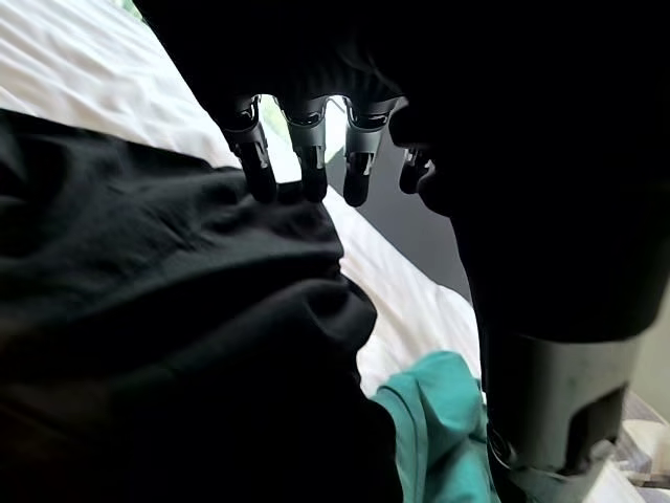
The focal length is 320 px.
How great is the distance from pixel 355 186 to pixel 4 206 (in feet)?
0.73

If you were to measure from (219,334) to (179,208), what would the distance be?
11.2cm

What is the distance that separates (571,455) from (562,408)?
0.057ft

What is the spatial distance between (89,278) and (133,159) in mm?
136

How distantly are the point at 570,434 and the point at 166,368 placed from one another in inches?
7.40

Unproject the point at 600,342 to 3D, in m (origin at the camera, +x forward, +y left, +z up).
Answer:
(0.070, -0.056, -0.018)

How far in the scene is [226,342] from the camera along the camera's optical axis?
0.21 m

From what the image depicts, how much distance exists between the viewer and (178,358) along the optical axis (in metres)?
0.19

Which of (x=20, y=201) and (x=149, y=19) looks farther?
(x=20, y=201)

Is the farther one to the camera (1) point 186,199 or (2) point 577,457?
(1) point 186,199

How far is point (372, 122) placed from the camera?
0.14 meters

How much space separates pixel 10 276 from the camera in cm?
17.7

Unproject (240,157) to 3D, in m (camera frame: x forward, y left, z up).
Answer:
(0.163, 0.053, 0.053)

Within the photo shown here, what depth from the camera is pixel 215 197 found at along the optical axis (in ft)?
0.94

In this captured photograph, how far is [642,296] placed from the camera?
63 mm

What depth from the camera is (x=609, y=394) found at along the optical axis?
76mm

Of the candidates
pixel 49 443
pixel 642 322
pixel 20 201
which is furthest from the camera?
pixel 20 201

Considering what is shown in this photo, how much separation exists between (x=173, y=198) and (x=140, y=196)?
22mm

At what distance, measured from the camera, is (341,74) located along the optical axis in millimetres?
95

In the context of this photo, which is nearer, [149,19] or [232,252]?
[149,19]

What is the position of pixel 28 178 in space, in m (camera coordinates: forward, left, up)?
(0.223, 0.223, 0.058)

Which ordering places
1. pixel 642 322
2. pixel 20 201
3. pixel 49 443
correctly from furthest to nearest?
pixel 20 201 > pixel 49 443 > pixel 642 322

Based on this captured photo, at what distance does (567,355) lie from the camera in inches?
2.88
